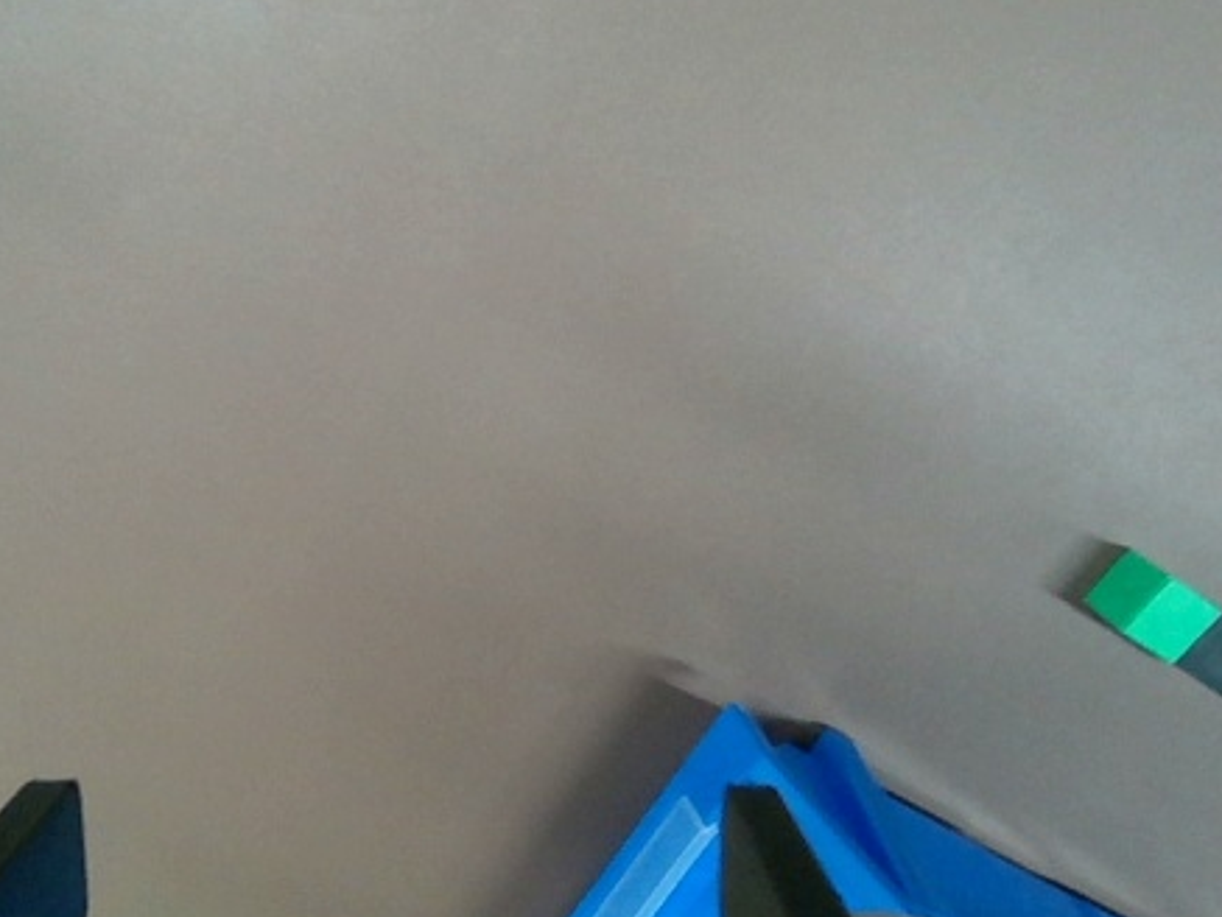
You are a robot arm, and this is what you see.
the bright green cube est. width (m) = 0.032
